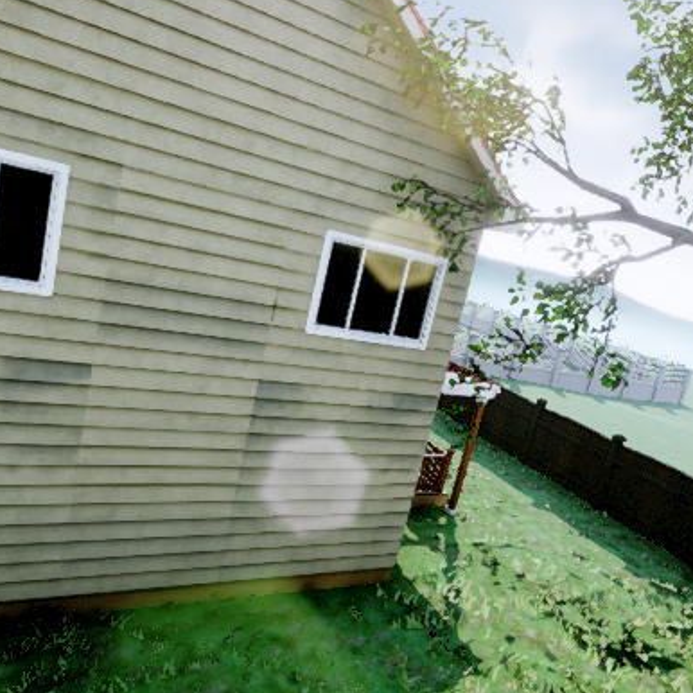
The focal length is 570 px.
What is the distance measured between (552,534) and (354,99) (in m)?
10.4

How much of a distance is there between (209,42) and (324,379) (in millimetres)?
4316

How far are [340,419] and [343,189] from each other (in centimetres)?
321

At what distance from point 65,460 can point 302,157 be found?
15.1 feet

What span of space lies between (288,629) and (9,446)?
4307mm

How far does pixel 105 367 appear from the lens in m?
6.75

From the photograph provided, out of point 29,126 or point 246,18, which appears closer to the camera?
point 29,126

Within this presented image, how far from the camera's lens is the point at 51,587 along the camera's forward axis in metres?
7.14

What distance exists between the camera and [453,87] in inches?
266

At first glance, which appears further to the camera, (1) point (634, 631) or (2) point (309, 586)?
(1) point (634, 631)

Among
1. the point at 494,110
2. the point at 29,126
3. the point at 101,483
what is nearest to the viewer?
the point at 29,126

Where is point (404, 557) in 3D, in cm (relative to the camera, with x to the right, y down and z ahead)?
(109, 389, 1051)

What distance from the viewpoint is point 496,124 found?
7.62 m

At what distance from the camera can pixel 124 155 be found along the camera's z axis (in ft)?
20.6

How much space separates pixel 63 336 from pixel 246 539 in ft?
12.3

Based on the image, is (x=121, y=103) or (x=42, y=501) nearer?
(x=121, y=103)

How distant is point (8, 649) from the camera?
664 centimetres

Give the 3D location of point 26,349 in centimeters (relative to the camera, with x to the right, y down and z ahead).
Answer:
(-346, 3, 635)

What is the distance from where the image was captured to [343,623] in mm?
8305

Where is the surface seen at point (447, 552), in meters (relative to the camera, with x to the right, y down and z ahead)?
(1.98, 4.00, 11.07)

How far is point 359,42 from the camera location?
705 centimetres

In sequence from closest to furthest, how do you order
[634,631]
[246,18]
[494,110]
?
[246,18], [494,110], [634,631]

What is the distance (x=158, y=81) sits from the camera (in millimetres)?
6233
